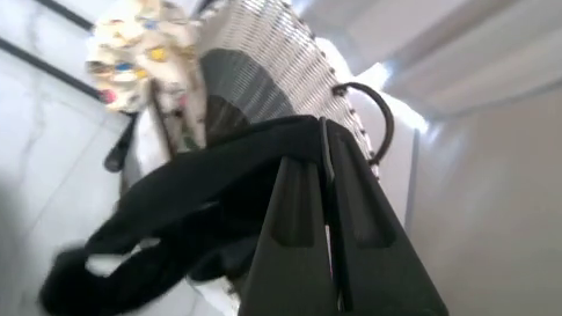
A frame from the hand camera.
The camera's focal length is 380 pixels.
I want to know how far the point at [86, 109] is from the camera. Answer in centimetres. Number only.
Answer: 84.1
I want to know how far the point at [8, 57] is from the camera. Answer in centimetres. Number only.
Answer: 78.2
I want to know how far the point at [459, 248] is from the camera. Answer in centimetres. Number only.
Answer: 112.6
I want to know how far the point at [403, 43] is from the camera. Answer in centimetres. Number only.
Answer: 116.0
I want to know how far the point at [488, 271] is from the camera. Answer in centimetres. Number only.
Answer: 102.3
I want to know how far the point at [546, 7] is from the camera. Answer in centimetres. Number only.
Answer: 90.7
